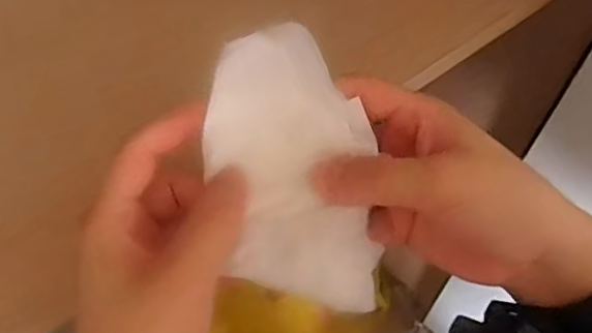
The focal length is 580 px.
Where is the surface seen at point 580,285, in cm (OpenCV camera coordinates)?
(11.7, 4.9, 23.9)

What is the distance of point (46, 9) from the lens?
0.478 metres

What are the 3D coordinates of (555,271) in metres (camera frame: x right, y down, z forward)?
(0.106, 0.043, 0.237)

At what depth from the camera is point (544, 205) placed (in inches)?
9.19

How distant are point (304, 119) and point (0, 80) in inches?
12.56

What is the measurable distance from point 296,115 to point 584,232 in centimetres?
12.7

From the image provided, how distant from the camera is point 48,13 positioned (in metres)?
0.478

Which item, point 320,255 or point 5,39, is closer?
point 320,255

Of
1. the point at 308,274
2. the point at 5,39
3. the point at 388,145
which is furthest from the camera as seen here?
the point at 5,39

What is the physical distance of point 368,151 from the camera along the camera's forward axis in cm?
25.2

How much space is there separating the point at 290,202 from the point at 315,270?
0.110ft

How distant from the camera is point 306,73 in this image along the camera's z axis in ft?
0.764

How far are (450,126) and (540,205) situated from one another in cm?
4.8

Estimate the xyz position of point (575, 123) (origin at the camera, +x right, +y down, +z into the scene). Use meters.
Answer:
(0.215, -0.033, 0.445)

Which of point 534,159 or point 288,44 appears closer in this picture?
point 288,44

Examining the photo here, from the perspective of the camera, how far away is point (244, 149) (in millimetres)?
235

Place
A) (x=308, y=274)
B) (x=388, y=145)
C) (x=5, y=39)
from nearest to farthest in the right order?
(x=308, y=274) < (x=388, y=145) < (x=5, y=39)

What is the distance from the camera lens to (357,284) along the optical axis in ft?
0.750

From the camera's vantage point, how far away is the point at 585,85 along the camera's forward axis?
43.0cm

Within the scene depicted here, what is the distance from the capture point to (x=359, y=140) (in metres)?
0.249

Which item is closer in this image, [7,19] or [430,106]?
[430,106]

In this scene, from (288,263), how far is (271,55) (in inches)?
3.22
